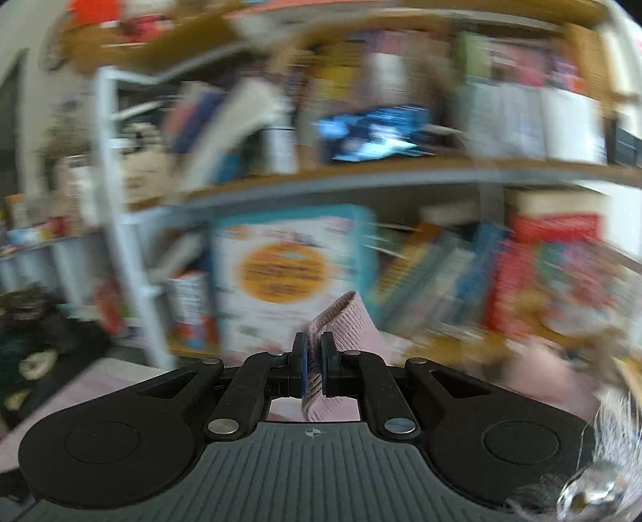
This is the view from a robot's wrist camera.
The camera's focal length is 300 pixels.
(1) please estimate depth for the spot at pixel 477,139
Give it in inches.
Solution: 11.1 inches or so.
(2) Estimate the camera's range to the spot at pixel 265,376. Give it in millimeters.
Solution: The depth is 80 millimeters.
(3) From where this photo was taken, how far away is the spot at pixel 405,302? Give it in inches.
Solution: It's about 17.9 inches away.
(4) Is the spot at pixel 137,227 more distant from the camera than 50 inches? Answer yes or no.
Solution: No.
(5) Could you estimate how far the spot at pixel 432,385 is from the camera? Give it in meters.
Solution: Roughly 0.071 meters.
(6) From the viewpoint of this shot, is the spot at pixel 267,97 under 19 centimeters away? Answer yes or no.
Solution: No.
